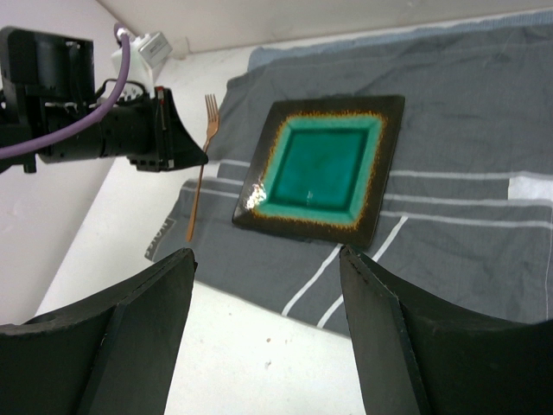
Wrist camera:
Question: What is the true 3D distance from the spot at (346, 82) to the spot at (44, 392)?
Answer: around 49.7 cm

Question: What is the true 3D distance from the spot at (390, 132) to the spot at (395, 101)?
Answer: around 4.3 cm

Question: What is the true 3D distance from the spot at (538, 141) to the spot at (403, 299)?
Answer: around 35.5 cm

Question: depth from camera for the spot at (346, 82)
Answer: around 48.5 cm

Question: Work out whether the spot at (403, 299) or the spot at (44, 392) is the more distant one.
Answer: the spot at (403, 299)

Question: hey which is further back, the spot at (538, 141) or the spot at (395, 101)
Answer: the spot at (395, 101)

Question: Estimate the camera's range to the spot at (273, 224).
Answer: around 46.0 cm

Question: 50 cm — is the spot at (390, 132) closer than that to the camera? Yes or no?
Answer: yes

